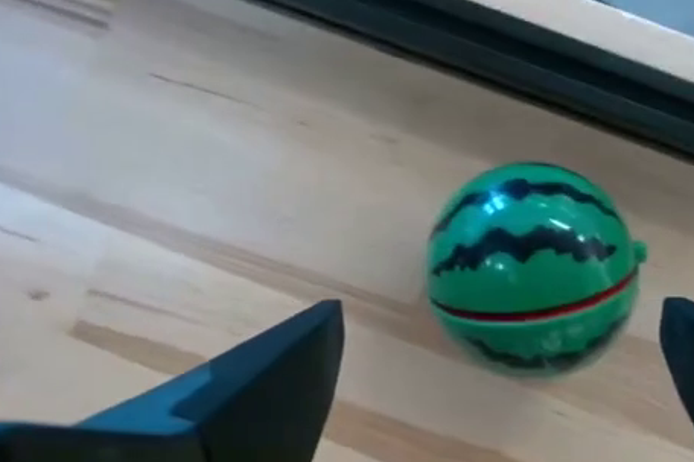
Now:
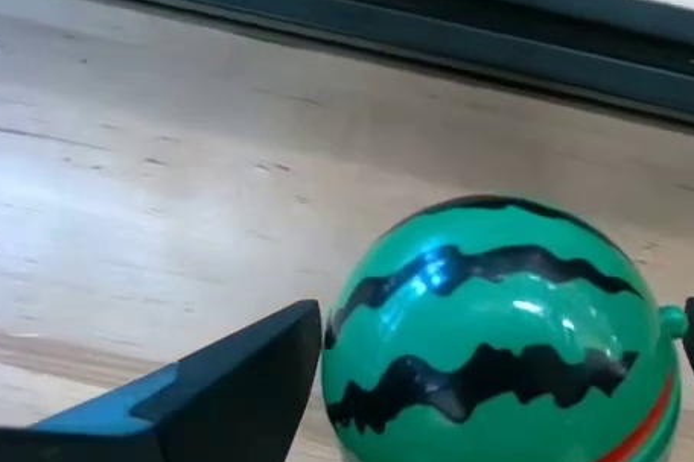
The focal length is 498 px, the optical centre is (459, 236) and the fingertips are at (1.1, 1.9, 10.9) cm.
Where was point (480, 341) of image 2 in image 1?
[538, 223]
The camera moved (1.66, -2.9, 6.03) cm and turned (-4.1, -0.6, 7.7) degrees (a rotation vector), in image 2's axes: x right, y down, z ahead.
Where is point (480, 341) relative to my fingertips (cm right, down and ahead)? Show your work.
In image 1: (538, 223)
Lens distortion: small
Without the rotation = (538, 223) rotated by (4.1, 0.6, -7.7) degrees = (539, 176)
Parallax in y = 176 - 341 = -165 px
Pixels from centre = 176 - 236 = -60 px
Depth = (focal length × move down - pixels from centre × move ahead) / parallax = (498 × (-2.9) - (-60) × 6.03) / (-165) = (-1444.2 - (-361.8)) / (-165) = -1082.4 / (-165) = 6.6 cm
Right of the camera = (x - centre x) × depth / focal length = (480 - 459) × 6.6 / 498 = 0.3 cm
Down from the camera = (y - centre y) × depth / focal length = (341 - 236) × 6.6 / 498 = 1.4 cm
From the fingertips = (right, down, depth) - fingertips = (0.3, 1.4, 6.6) - (1.1, 1.9, 10.9) = (-0.8, -0.5, -4.3) cm
Between the fingers? no
